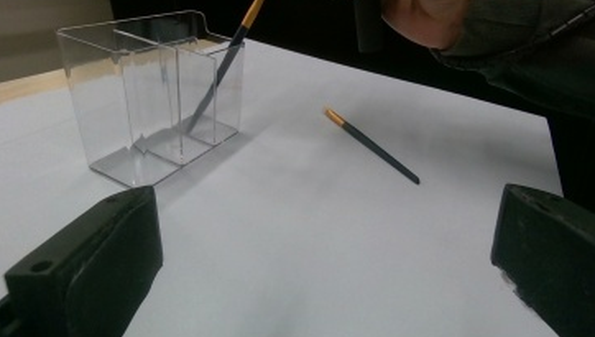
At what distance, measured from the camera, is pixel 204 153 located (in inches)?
11.97

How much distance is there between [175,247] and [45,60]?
156.3 cm

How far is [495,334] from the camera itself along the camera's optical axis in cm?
19.5

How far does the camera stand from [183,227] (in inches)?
9.07

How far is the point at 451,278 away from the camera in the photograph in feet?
0.738

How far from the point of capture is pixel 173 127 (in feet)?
0.841

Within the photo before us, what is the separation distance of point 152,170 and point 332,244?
0.138 metres

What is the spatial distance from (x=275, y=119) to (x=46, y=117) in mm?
216

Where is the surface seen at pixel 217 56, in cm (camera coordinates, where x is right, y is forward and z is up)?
(-6.1, 27.4, 8.6)

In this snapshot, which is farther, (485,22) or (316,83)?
(316,83)

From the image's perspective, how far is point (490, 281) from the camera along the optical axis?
0.227m

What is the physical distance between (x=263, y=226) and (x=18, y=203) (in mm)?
162

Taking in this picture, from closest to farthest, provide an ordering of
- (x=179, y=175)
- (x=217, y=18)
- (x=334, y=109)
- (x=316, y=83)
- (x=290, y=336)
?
(x=290, y=336) < (x=179, y=175) < (x=334, y=109) < (x=316, y=83) < (x=217, y=18)

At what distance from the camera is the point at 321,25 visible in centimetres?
92.7

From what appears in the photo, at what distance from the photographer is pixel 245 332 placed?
176 mm

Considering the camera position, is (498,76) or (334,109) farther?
(334,109)

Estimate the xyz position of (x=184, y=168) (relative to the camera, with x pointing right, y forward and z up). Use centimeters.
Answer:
(-9.1, 28.6, 0.0)

